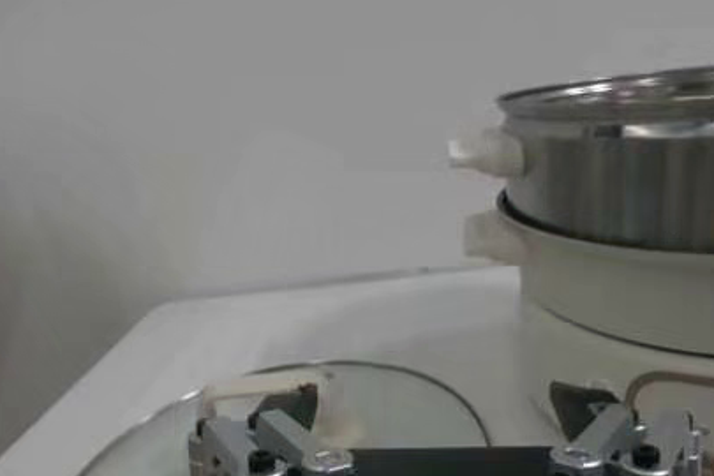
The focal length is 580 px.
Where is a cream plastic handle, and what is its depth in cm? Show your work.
Location: (483, 152)
Edges: (448, 152), (522, 152)
Size in the image = 522 - 448 = 74 px
Actual size ≈ 4.8 cm
Depth = focal length * actual size / size in the image = 580 * 4.8 / 74 = 37.6 cm
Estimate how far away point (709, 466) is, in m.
0.31
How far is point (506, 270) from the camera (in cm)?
70.4
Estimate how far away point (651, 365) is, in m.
0.31
